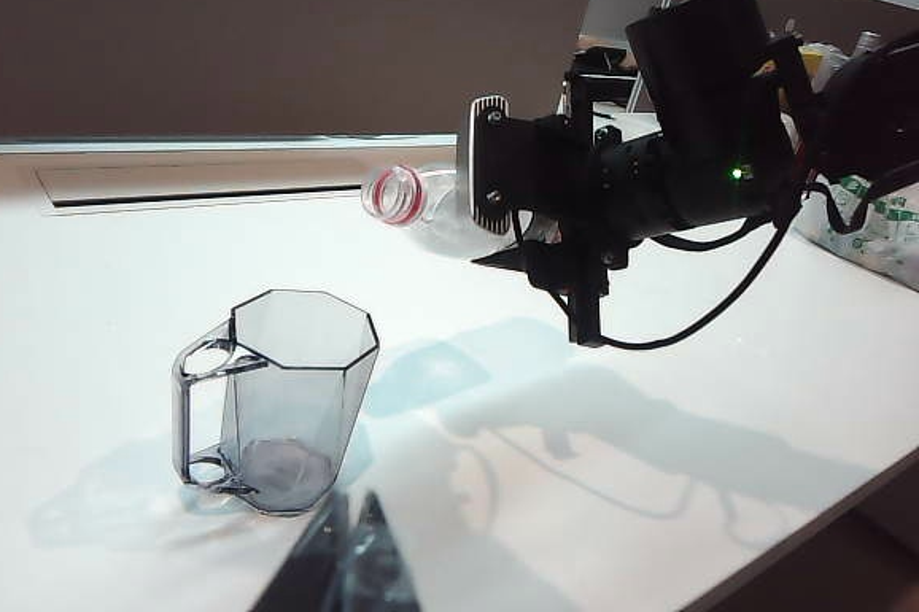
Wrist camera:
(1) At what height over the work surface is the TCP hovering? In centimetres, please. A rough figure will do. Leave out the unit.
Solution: 24
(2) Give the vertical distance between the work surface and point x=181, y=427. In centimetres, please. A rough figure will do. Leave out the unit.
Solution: 6
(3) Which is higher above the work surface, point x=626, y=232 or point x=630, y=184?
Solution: point x=630, y=184
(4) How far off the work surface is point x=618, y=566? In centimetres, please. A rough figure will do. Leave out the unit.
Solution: 0
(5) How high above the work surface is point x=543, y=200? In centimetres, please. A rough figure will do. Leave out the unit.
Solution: 18
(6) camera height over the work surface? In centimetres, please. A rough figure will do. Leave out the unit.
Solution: 32
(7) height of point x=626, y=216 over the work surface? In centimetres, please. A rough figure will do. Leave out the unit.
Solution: 18
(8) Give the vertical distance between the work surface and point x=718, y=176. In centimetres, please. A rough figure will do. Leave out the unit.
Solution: 22
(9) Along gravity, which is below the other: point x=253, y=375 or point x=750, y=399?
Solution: point x=750, y=399
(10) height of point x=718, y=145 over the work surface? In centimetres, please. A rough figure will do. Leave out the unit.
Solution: 24
